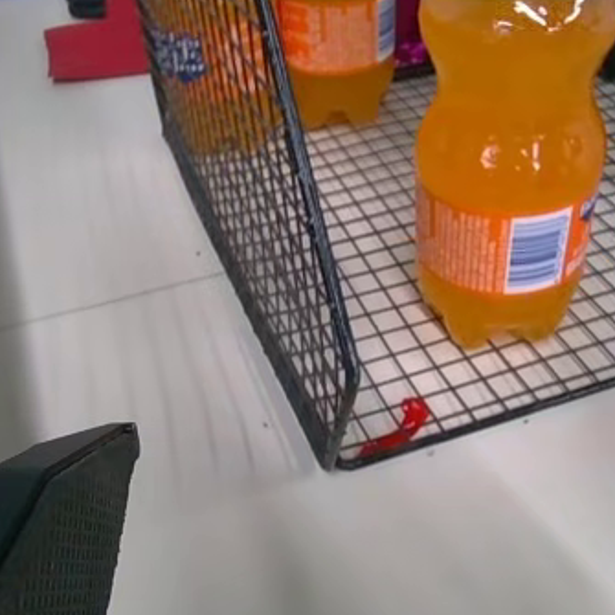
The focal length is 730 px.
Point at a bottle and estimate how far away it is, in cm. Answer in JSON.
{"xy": [522, 17], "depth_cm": 20.1}
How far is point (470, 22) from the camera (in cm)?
20.6
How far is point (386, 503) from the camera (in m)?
0.234
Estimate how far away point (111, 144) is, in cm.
40.2
